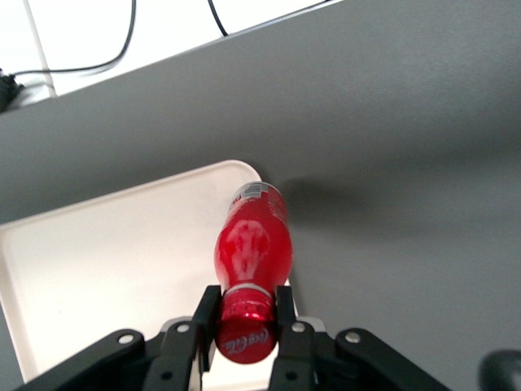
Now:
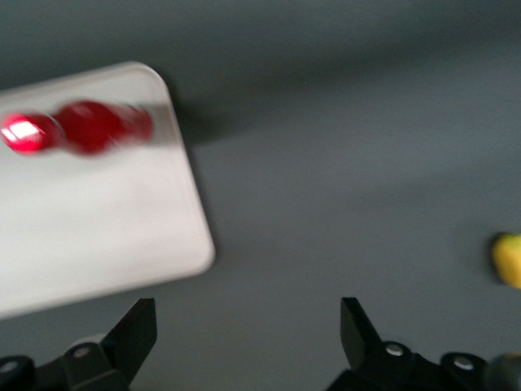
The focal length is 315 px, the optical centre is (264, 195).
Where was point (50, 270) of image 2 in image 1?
hidden
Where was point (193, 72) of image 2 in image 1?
[289, 164]
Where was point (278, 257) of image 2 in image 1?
hidden
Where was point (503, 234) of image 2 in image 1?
out of view
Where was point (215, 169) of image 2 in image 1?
[311, 266]
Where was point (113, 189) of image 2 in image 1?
[203, 286]
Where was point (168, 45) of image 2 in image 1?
[264, 140]
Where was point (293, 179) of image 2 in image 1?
[402, 277]
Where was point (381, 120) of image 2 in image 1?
[510, 209]
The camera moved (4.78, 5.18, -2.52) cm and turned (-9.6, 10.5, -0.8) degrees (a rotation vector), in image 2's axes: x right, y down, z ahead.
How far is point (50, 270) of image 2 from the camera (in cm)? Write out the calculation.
In image 1: hidden, so can't triangulate
Depth ~ 41.3 cm
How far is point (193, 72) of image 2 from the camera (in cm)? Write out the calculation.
In image 1: (289, 164)
Lens distortion: small
Without the rotation = (289, 164) rotated by (9.6, -10.5, 0.8) degrees = (232, 109)
Disparity in x = 232 - 193 = 39 px
Pixels from centre = 232 - 264 = -32 px
Depth = (focal length * move right - pixels from centre * move ahead) / disparity = (315 * 4.78 - (-32) * (-2.52)) / 39 = (1505.7 - 80.64) / 39 = 1425.06 / 39 = 36.5 cm
